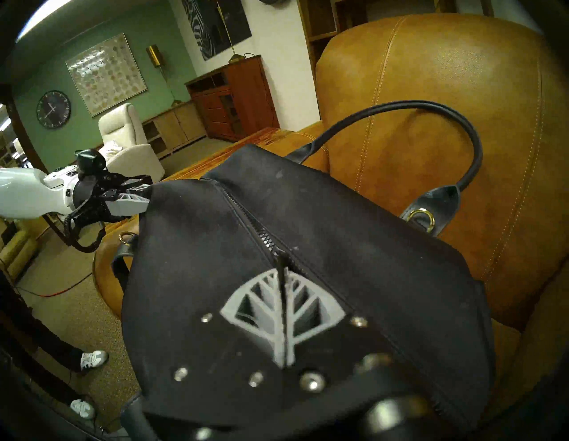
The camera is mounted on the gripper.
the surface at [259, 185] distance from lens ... 0.20 m
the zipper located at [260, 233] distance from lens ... 0.16 m
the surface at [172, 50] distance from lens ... 3.31 m
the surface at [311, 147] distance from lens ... 0.29 m
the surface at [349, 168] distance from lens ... 0.48 m
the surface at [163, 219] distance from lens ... 0.21 m
